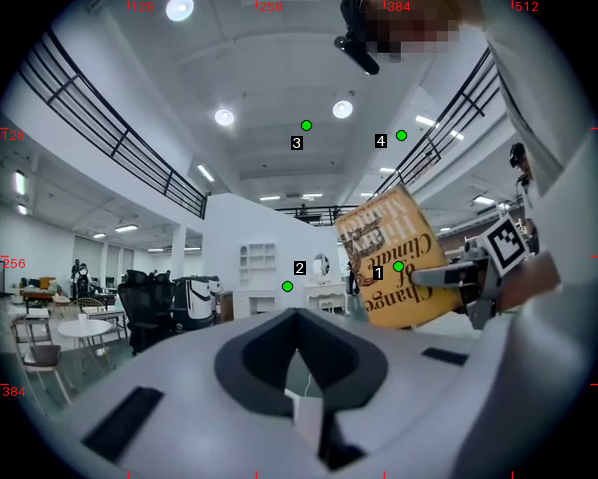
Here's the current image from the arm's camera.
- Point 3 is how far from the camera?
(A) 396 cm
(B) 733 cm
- (A) 396 cm
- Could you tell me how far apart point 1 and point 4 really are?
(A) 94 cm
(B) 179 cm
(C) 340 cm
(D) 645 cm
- (D) 645 cm
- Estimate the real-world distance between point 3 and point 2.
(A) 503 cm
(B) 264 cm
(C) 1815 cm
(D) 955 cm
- (A) 503 cm
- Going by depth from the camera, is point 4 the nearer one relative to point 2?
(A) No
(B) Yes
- (A) No
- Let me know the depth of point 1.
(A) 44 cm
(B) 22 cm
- (B) 22 cm
